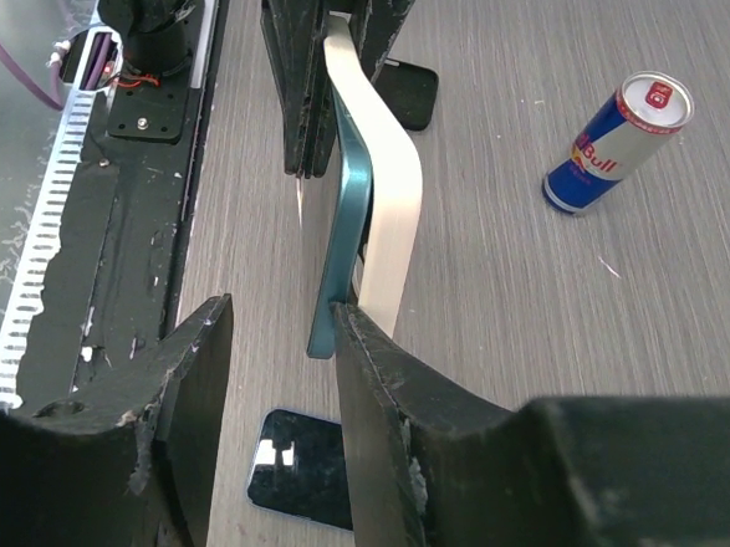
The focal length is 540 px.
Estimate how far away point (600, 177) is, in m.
0.437
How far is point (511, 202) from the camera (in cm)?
50.2
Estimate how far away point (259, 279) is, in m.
0.461
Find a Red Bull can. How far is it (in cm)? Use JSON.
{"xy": [647, 111], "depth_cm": 38.2}
